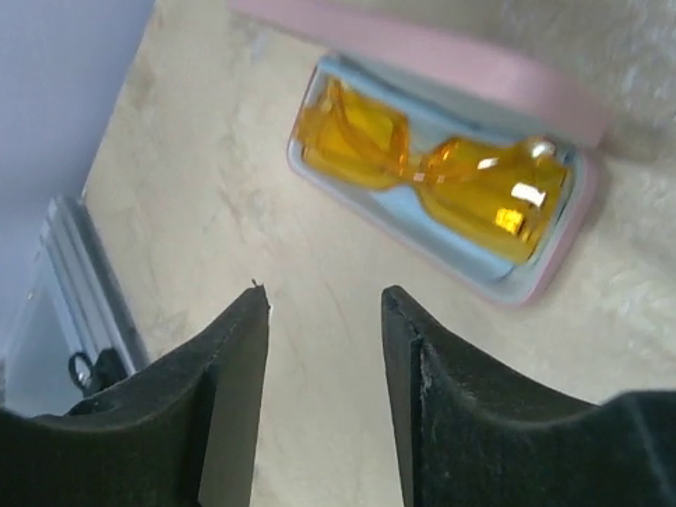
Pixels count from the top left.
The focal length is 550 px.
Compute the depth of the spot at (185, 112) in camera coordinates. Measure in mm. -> 417 mm
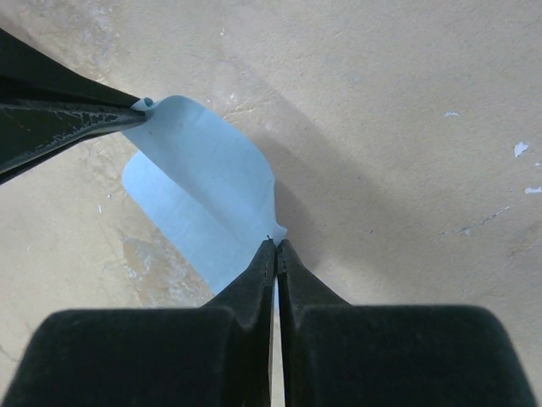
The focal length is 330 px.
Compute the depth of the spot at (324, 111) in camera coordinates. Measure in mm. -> 190 mm
